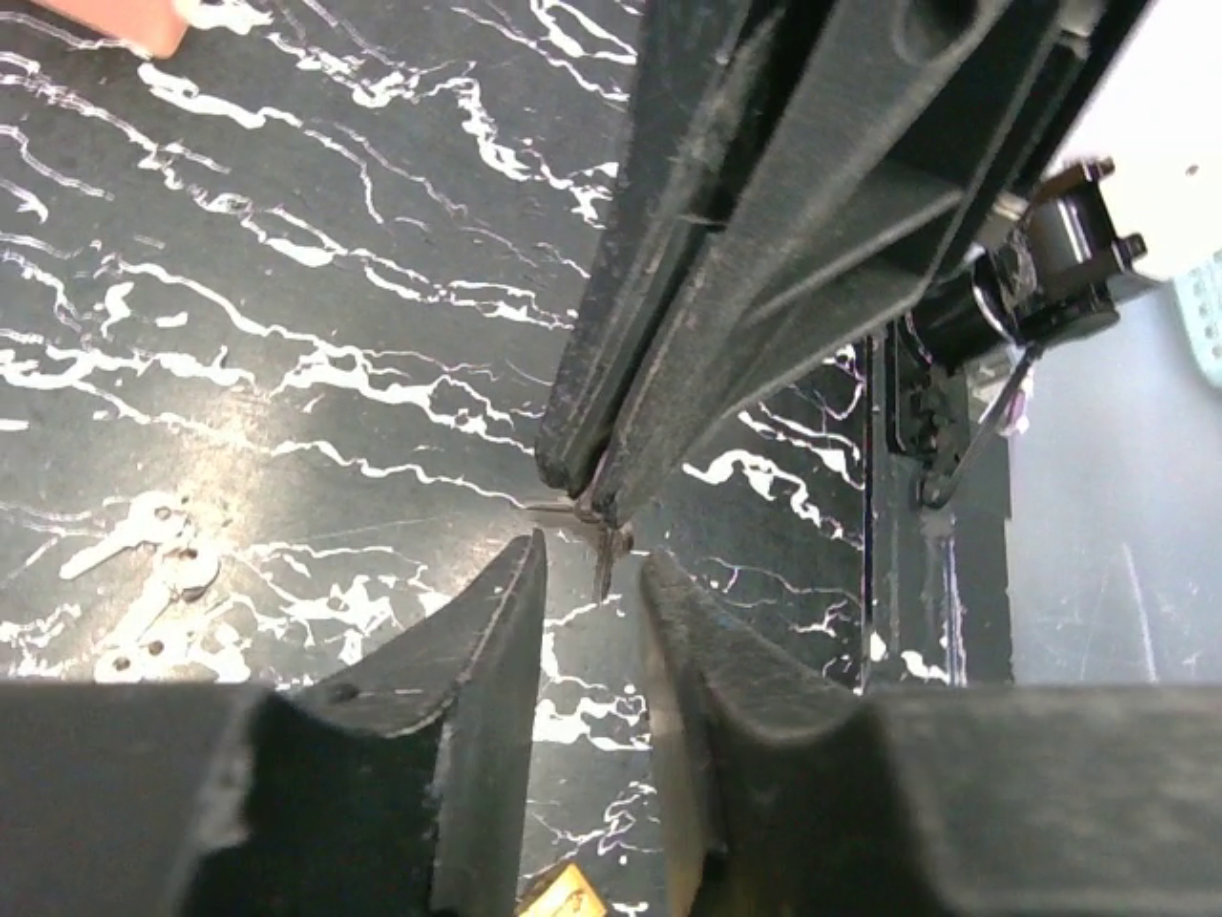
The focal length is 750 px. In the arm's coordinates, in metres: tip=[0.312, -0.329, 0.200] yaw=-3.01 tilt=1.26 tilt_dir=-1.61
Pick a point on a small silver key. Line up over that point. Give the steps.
Small silver key: at (155, 520)
Spot straight below the gripper: (379, 646)
Offset right in the image ≈ -0.088 m
Offset up in the image ≈ 0.041 m
Image right, in the arm's axes = (cos(yaw), sin(yaw)) = (cos(-3.01), sin(-3.01)) = (-0.991, -0.131)
Image up, in the arm's axes = (-sin(yaw), cos(yaw)) = (0.131, -0.991)
Move = offset right * image right + offset up * image up = -0.088 * (-0.991, -0.131) + 0.041 * (0.131, -0.991) = (0.093, -0.029) m
New position = tip + move = (0.312, -0.329) + (0.093, -0.029) = (0.405, -0.358) m
Length of the move = sqrt(0.093^2 + (-0.029)^2) = 0.097 m
Lined up before the move (within 0.02 m)? 0.097 >= 0.02, so no
